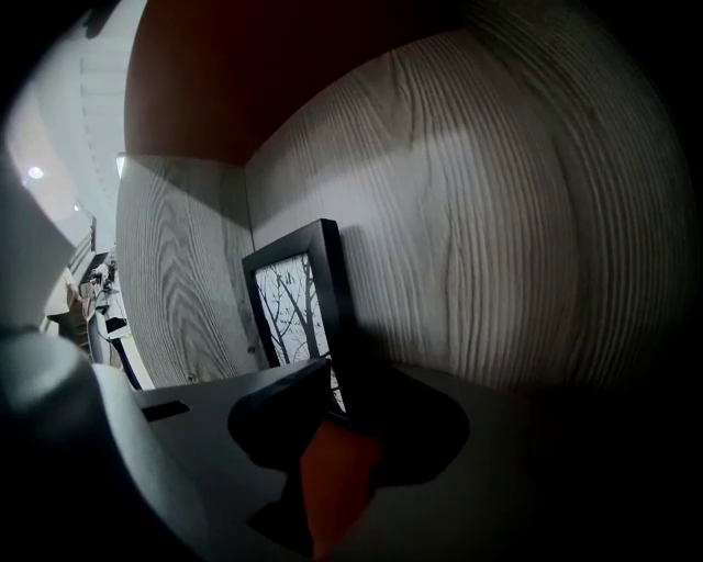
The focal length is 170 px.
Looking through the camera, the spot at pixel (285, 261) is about 11.7 cm away.
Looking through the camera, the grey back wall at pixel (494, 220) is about 5.9 cm away.
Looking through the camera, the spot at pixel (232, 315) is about 14.5 cm away.
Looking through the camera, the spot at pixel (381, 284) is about 9.7 cm away.
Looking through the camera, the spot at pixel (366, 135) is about 8.2 cm away.
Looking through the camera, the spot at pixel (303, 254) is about 10.8 cm away.
